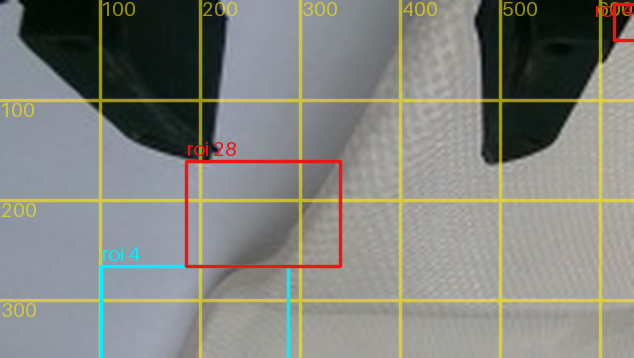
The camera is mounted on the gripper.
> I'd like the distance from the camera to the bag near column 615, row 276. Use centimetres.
29.8cm
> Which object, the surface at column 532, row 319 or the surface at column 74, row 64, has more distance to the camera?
The surface at column 532, row 319
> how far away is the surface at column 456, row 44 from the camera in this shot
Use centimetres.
18.3cm
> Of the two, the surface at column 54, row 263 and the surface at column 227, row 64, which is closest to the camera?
The surface at column 227, row 64
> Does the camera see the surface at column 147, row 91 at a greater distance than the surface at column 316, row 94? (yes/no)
No
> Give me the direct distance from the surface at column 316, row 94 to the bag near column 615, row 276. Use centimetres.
15.5cm
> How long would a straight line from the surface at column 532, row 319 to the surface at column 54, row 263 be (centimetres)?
22.4cm
